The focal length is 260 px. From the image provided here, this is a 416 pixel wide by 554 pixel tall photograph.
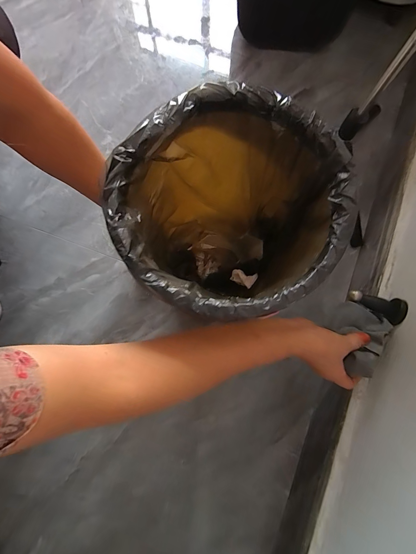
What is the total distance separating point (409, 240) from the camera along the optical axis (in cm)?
45.9

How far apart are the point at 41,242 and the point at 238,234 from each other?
1.415 ft

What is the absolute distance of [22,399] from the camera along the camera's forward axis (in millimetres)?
187

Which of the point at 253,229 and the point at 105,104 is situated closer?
the point at 253,229

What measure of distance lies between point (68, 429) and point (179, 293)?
0.157 m

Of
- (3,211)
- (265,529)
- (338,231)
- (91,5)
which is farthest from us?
(91,5)

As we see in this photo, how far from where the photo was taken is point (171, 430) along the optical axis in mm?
511

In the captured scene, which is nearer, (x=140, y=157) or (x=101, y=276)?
(x=140, y=157)

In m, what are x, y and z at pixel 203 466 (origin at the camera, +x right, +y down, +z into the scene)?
(-0.008, 0.360, 0.493)

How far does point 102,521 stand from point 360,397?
1.679ft

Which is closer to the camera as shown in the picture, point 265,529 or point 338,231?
point 338,231

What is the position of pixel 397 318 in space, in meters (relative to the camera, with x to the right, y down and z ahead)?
(0.287, 0.063, 0.393)

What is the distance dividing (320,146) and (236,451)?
52.1cm

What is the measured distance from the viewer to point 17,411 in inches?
7.24

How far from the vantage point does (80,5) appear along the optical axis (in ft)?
2.263

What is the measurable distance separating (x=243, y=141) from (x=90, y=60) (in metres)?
0.587

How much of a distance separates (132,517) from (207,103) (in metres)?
0.687

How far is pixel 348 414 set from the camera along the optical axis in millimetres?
419

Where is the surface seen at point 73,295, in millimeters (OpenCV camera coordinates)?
(-283, 39, 550)

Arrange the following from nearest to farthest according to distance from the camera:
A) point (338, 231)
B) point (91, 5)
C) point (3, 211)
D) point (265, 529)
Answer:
point (338, 231), point (265, 529), point (3, 211), point (91, 5)

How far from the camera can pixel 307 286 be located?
25.1 centimetres

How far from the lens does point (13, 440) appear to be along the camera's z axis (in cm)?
18.5

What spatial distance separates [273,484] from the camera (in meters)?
0.482
